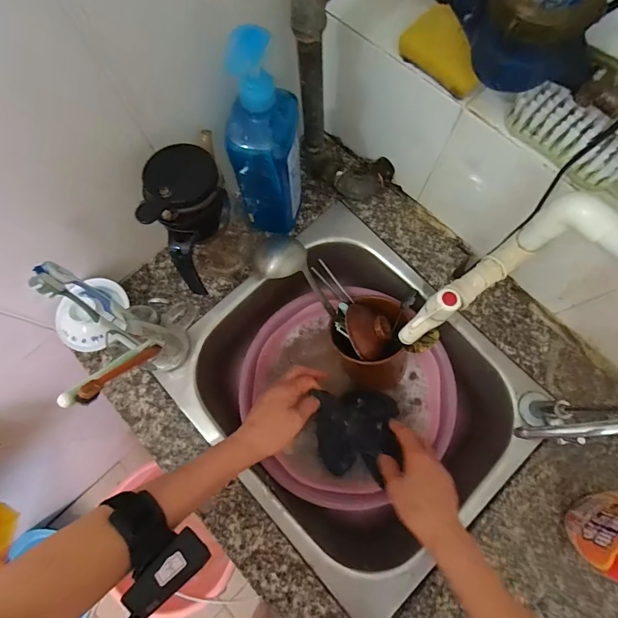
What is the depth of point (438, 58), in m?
0.368
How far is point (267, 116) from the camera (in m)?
0.397
